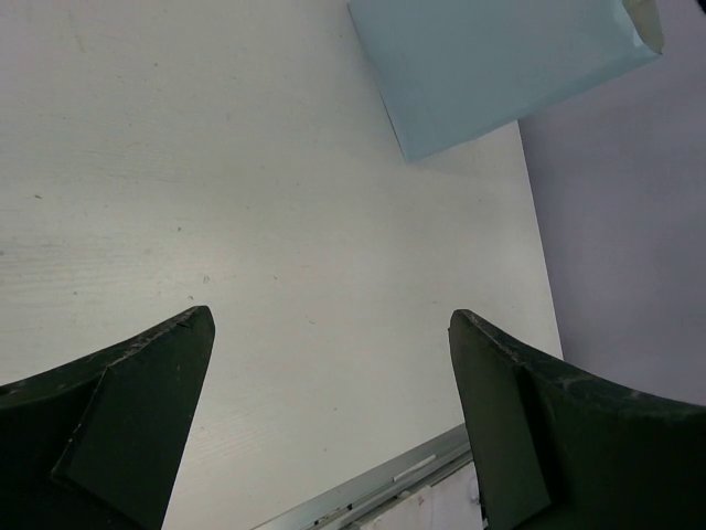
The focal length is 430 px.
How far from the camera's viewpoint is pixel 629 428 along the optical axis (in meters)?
0.054

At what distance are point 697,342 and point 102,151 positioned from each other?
85.0cm

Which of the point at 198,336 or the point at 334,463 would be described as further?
the point at 334,463

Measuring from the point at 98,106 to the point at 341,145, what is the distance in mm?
243

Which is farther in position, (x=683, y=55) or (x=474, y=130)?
(x=683, y=55)

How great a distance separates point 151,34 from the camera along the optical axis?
13.95 inches

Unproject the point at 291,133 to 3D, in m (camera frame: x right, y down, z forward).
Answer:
(-0.053, -0.138, 0.437)

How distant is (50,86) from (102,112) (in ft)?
0.111

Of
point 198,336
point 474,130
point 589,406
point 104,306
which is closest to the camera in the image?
point 589,406

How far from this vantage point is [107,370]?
0.289 feet

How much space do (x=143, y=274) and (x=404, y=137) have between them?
0.360 meters

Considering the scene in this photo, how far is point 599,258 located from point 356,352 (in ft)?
1.837

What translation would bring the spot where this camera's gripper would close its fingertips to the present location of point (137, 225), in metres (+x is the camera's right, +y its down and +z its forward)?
(-0.150, -0.049, 0.173)

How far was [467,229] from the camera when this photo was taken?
0.626 meters

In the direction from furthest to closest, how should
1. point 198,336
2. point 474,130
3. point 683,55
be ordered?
1. point 683,55
2. point 474,130
3. point 198,336

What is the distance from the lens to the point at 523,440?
8.6 cm

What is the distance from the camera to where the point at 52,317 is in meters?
0.278

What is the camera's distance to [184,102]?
364 mm

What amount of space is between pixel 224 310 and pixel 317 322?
97 mm

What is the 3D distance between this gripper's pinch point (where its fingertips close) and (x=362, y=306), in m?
0.315

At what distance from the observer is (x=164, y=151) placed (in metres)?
0.346

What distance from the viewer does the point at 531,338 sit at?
2.298 ft

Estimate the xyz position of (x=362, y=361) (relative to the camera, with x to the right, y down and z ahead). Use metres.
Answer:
(0.018, 0.096, 0.449)

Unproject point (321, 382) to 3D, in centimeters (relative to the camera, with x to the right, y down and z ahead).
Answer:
(-2.2, 10.7, 41.1)

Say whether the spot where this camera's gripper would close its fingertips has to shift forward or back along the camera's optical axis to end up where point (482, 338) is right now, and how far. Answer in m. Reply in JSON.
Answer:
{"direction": "back", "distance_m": 0.037}

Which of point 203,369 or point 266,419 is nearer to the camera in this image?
point 203,369

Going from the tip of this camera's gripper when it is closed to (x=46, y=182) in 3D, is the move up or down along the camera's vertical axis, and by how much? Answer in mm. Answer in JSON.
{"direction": "up", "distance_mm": 75}
